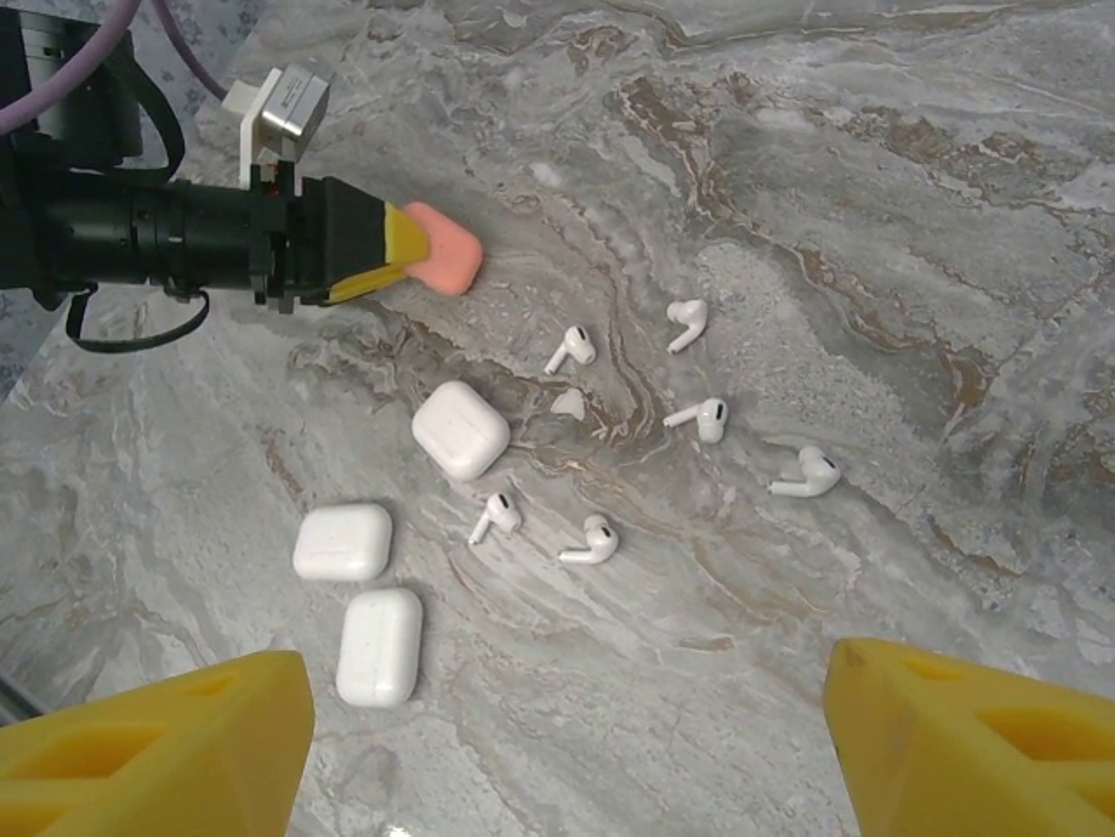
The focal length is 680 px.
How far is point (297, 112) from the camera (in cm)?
38.4
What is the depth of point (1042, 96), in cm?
36.0
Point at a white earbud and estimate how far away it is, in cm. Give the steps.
Pixel: (819, 469)
Endpoints: (793, 496), (826, 457)
Size in the image = sqrt((826 - 793)**2 + (496 - 457)**2) = 51 px
Actual size ~ 2.3 cm
Distance from the camera = focal length * actual size / size in the image = 680 * 2.3 / 51 = 30.7 cm
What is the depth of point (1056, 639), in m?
0.265
